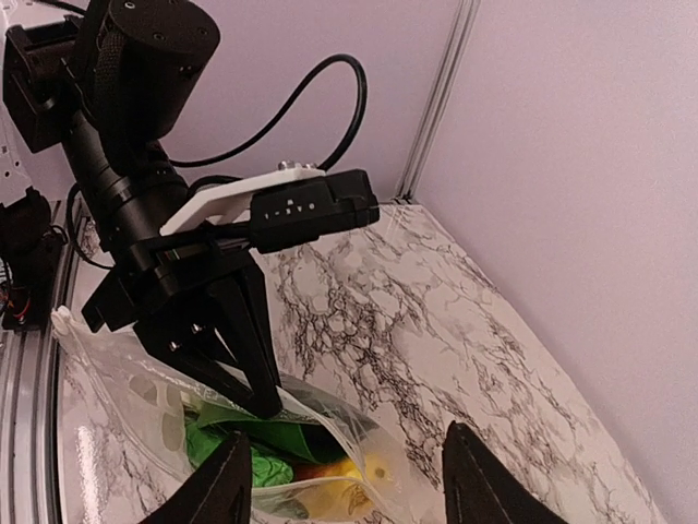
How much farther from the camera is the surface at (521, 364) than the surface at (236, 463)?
Approximately 45.0 centimetres.
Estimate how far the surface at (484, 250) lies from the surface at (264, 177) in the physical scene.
Approximately 65.3 centimetres.
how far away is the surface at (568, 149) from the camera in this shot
Approximately 52.5 centimetres.
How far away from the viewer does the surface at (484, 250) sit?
Approximately 71.8 centimetres.
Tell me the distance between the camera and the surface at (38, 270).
Approximately 40.6 centimetres.
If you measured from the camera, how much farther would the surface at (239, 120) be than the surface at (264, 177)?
Approximately 50.3 centimetres.
